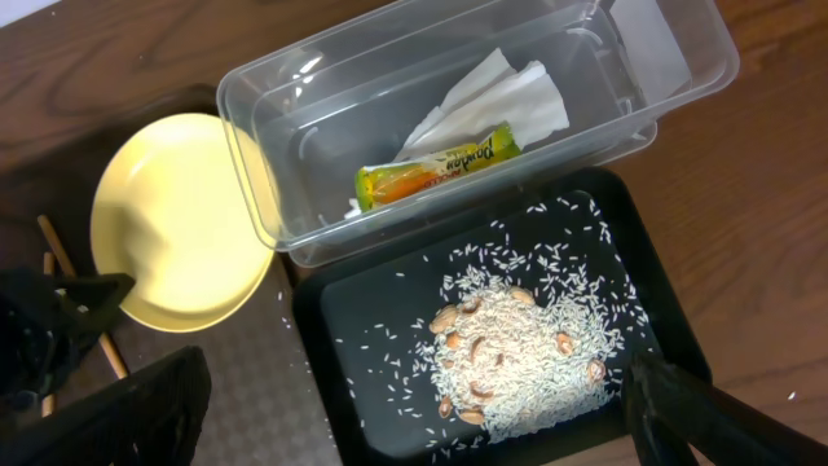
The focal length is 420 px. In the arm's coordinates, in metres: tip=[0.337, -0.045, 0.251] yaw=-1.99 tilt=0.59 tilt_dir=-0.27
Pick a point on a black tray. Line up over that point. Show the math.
Black tray: at (355, 297)
Going straight down, the gripper lands at: (443, 322)
Gap right in the picture ≈ -0.075 m
Gap up in the picture ≈ 0.020 m
Picture right, in the arm's axes = (cos(yaw), sin(yaw)) = (cos(-1.99), sin(-1.99)) = (-0.407, -0.913)
Picture up, in the arm's axes = (-sin(yaw), cos(yaw)) = (0.913, -0.407)
Move = gap right × picture right + gap up × picture up = -0.075 × (-0.407, -0.913) + 0.020 × (0.913, -0.407) = (0.049, 0.060) m
Target = tip + move = (0.337, -0.045) + (0.049, 0.060) = (0.386, 0.015) m
Distance to move = √(0.049² + 0.060²) = 0.077 m
Lined up before the move (within 0.02 m)? 0.077 ≥ 0.02, so no
